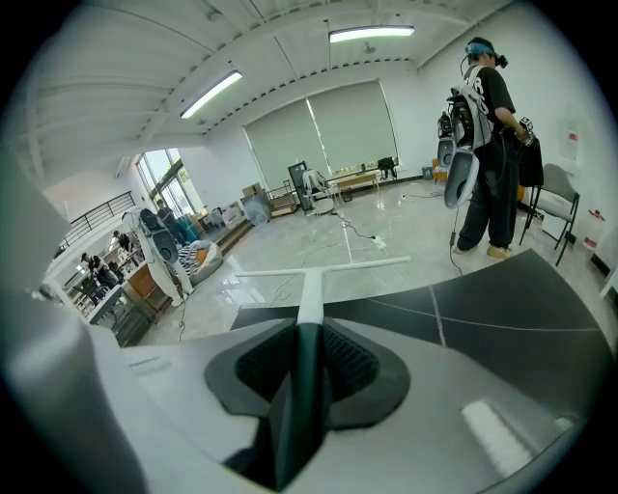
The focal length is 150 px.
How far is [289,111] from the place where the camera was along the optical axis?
2.921 m

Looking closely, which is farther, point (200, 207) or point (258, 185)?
point (200, 207)

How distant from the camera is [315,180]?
248.8 centimetres

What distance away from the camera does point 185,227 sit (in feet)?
13.007

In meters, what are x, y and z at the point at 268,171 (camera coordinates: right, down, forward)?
(-1.117, -2.166, 3.835)

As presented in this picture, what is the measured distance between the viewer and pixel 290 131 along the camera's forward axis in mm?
3210

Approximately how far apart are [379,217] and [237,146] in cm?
418.2

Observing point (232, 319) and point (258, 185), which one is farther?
point (258, 185)

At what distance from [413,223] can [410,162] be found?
2.779 meters

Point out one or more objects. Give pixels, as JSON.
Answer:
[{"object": "dark green handle", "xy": [308, 317]}, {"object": "person", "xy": [488, 145]}]

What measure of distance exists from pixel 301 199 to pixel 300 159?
1235 millimetres

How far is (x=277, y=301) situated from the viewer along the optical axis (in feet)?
4.343

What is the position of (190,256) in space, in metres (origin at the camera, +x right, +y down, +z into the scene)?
(-2.144, 0.177, 2.244)

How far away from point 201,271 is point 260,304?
1598 millimetres

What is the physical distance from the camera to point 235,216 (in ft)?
13.349

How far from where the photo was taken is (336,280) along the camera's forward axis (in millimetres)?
1318

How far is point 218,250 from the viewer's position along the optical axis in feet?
8.319
